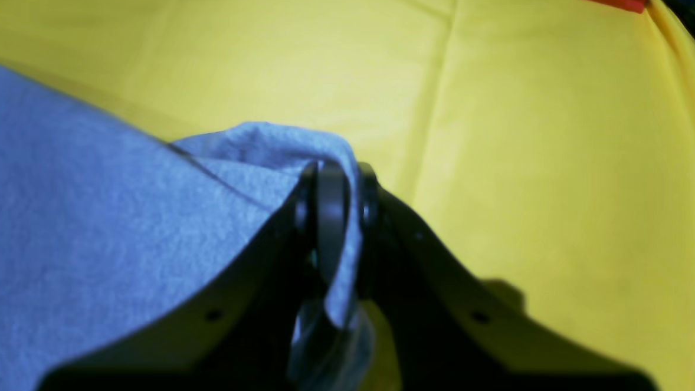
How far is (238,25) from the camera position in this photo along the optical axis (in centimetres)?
29.1

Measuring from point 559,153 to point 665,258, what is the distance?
0.099 metres

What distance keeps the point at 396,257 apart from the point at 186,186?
0.505ft

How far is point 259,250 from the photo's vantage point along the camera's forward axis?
77 mm

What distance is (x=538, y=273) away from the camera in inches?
8.71

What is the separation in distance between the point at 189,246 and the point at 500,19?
1.007 feet

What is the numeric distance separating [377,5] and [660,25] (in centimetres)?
24.5

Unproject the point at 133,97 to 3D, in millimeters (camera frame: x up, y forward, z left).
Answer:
(84, 273, 183)

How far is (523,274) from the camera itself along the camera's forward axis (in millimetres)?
222

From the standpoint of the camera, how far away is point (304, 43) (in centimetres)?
28.3

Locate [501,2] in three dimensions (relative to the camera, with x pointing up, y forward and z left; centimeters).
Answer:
(17.2, 28.9, -13.8)

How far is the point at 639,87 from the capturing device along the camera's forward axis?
26.1cm

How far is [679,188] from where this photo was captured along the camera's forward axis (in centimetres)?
23.6

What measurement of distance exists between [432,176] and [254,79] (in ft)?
0.550

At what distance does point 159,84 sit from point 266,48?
0.097 metres

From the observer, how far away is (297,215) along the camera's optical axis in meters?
0.091

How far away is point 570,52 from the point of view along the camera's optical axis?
27.2 centimetres

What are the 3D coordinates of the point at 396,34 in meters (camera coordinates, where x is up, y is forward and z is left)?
(0.141, 0.283, -0.043)
